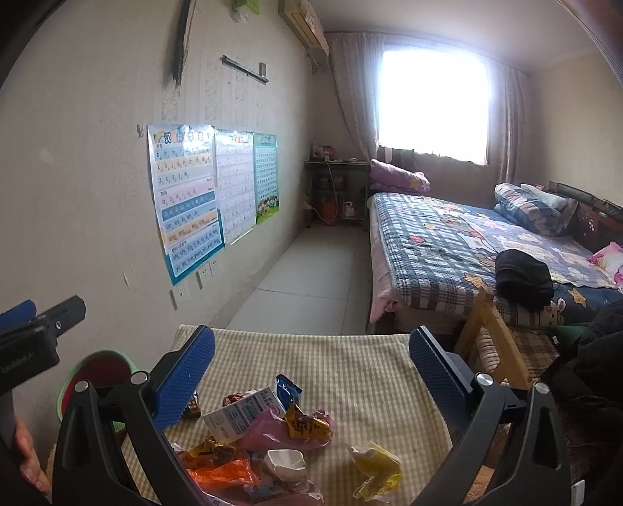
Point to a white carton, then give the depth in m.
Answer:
[241,412], 0.273 m

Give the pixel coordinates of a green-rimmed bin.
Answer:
[93,373]

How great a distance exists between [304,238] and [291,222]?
0.786 feet

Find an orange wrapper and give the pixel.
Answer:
(221, 472)

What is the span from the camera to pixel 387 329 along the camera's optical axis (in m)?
0.679

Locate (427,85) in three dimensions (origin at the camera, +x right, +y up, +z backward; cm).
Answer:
(139.2, 213.7, -205.0)

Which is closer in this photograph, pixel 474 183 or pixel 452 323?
pixel 452 323

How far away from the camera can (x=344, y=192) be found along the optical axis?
2620 millimetres

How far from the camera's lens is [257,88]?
1173 millimetres

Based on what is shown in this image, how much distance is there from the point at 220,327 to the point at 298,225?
4.799 feet

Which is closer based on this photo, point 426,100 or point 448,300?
point 448,300

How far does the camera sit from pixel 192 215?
2.873 feet

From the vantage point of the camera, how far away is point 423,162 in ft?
8.087

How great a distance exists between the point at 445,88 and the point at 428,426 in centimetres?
327.3

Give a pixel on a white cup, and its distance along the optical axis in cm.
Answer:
(286, 461), 21.9 cm

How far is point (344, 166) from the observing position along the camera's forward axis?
7.996ft

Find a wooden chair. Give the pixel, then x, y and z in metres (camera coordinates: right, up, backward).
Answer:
(508, 345), at (0.404, -0.170, -0.347)

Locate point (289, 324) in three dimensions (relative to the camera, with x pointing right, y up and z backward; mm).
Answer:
(-118, -327, -1242)

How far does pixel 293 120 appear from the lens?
1862 millimetres

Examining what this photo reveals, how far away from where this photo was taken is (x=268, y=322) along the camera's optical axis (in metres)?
1.245

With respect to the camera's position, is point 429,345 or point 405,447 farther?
point 405,447

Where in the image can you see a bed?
(467, 249)

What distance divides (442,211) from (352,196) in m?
1.255
